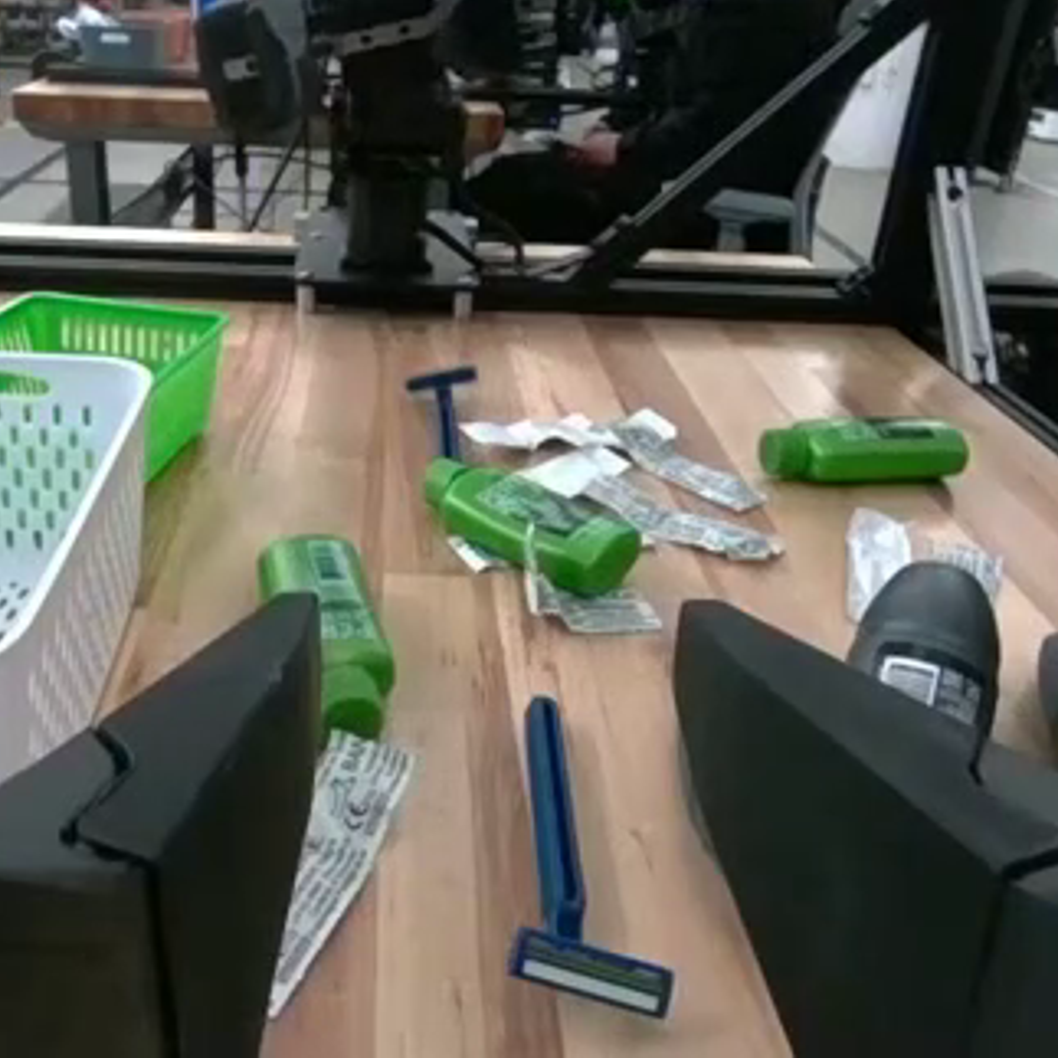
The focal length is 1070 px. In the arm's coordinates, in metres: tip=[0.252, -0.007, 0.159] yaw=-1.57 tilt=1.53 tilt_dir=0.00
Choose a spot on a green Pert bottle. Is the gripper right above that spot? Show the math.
Green Pert bottle: at (489, 506)
Where the gripper would land: below the picture
Offset right in the picture ≈ 0.028 m
Offset up in the picture ≈ 0.294 m
Picture right, in the arm's axes = (cos(yaw), sin(yaw)) = (cos(-1.57), sin(-1.57)) = (0.001, -1.000)
Picture up, in the arm's axes = (-sin(yaw), cos(yaw)) = (1.000, 0.001)
Move = offset right · picture right + offset up · picture up = 0.028 · (0.001, -1.000) + 0.294 · (1.000, 0.001) = (0.294, -0.028) m
New position = tip + move = (0.252, -0.007) + (0.294, -0.028) = (0.546, -0.035) m
Length of the move = √(0.294² + (-0.028)²) = 0.295 m
Lined up (within 0.02 m)? 0.295 ≥ 0.02, so no
